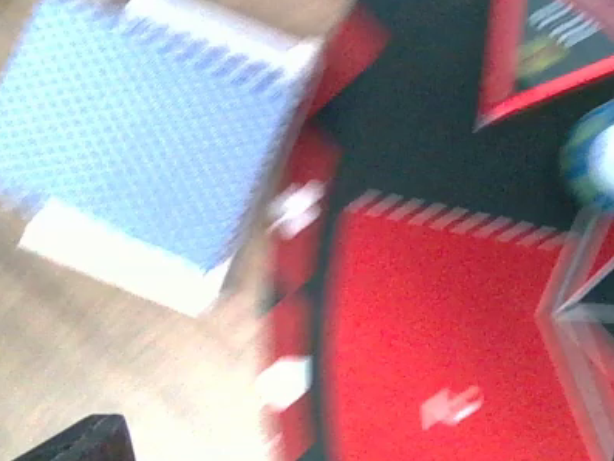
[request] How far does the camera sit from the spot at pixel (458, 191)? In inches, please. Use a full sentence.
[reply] In camera coordinates, the spot at pixel (458, 191) has a depth of 8.1 in.
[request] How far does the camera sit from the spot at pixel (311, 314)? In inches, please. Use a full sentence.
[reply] In camera coordinates, the spot at pixel (311, 314) has a depth of 8.2 in.
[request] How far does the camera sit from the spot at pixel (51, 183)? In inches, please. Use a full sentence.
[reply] In camera coordinates, the spot at pixel (51, 183) has a depth of 7.1 in.
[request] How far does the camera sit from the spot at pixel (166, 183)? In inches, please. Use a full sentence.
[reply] In camera coordinates, the spot at pixel (166, 183) has a depth of 7.0 in.
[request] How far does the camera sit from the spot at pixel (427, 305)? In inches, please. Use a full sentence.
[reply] In camera coordinates, the spot at pixel (427, 305) has a depth of 8.0 in.
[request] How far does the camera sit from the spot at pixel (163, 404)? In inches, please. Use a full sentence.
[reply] In camera coordinates, the spot at pixel (163, 404) has a depth of 8.4 in.
